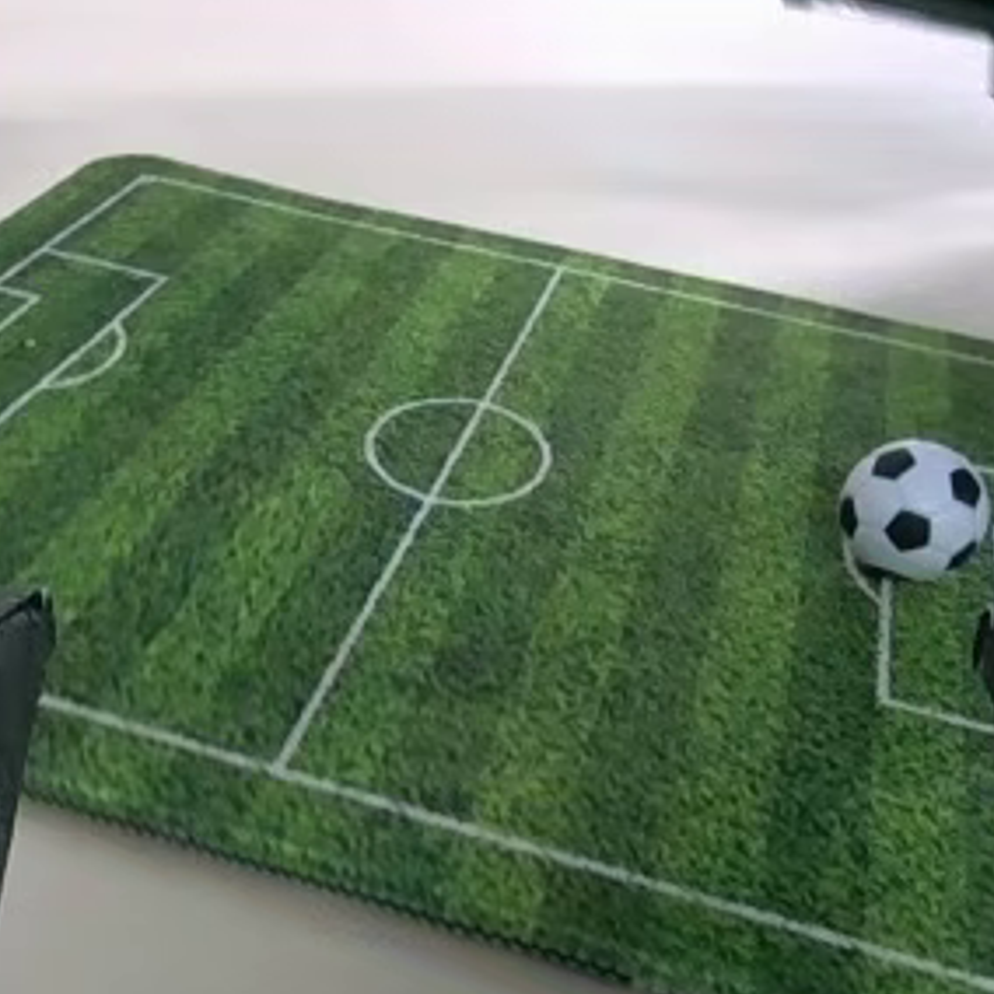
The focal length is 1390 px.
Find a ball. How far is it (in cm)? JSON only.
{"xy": [915, 509], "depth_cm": 21.7}
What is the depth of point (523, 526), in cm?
22.3
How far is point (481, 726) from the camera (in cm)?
18.3
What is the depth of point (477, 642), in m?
0.20
